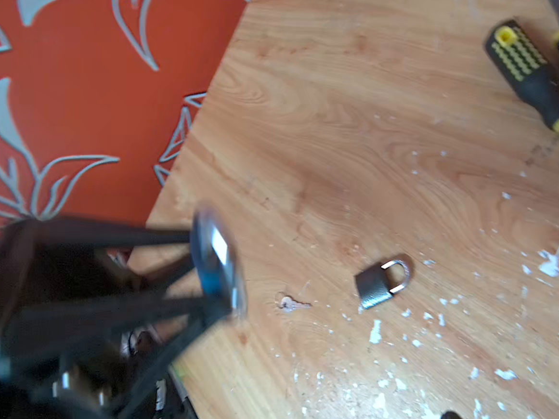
Prompt: How wide does the hand have to open to take the small grey padlock? Reply in plain English.
Response: That'd be about 31 mm.

Prompt: What's the depth to the small grey padlock? Reply in plain English.
Response: About 289 mm.

Prompt: What does the small grey padlock measure lengthwise? Reply in plain English.
Response: It comes to about 49 mm.

